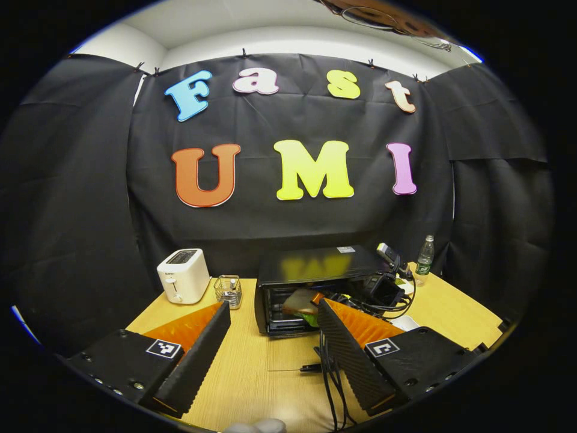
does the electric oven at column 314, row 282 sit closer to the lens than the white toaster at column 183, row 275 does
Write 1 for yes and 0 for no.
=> 1
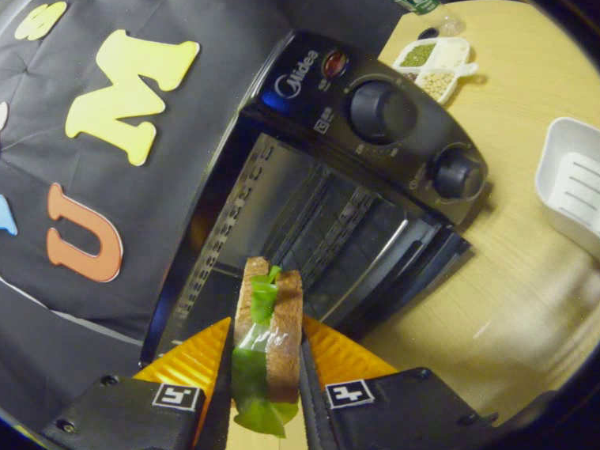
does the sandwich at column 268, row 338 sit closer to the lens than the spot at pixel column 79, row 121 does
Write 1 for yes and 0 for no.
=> 1
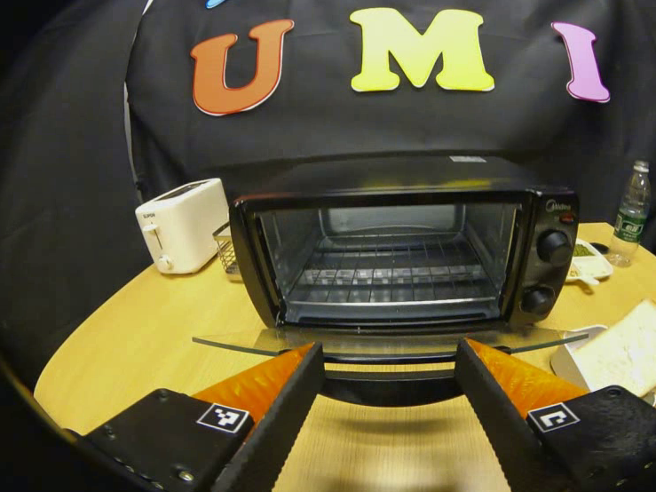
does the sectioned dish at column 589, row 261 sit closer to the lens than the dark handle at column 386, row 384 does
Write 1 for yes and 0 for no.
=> 0
